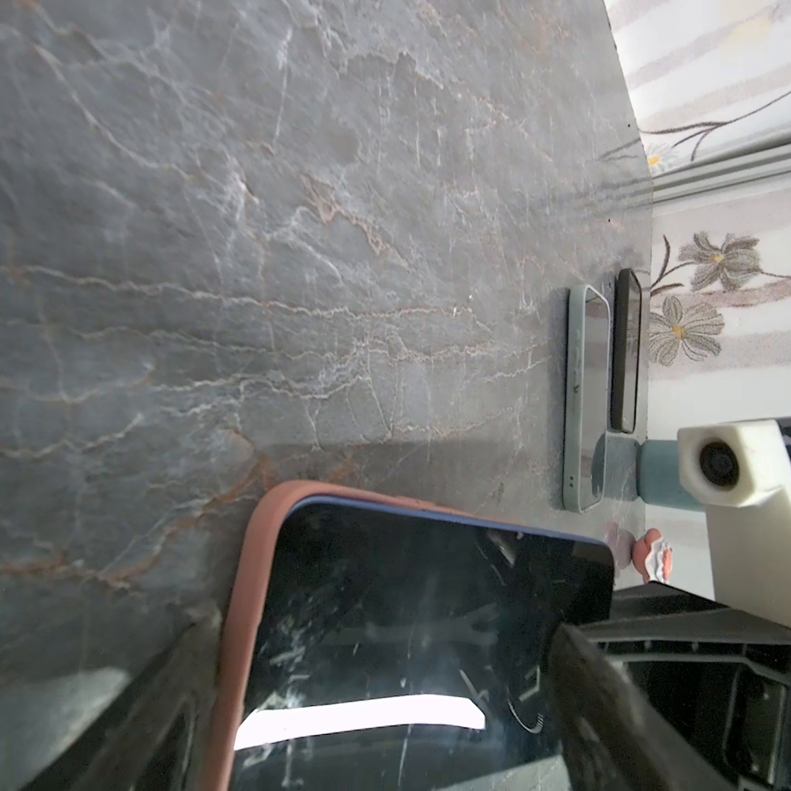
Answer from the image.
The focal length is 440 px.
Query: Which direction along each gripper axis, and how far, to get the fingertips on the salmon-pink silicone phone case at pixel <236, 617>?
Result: Left by 3.0 centimetres; up by 0.2 centimetres; forward by 0.5 centimetres.
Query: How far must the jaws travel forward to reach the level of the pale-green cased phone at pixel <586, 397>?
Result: Approximately 20.8 centimetres.
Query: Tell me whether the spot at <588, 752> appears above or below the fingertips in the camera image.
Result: Below.
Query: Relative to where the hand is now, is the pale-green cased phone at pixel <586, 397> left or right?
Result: Right.
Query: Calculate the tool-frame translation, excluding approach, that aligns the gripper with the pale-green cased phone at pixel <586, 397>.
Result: Right by 14.7 centimetres; down by 5.4 centimetres.
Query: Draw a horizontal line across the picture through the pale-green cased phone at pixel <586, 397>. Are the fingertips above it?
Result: No.
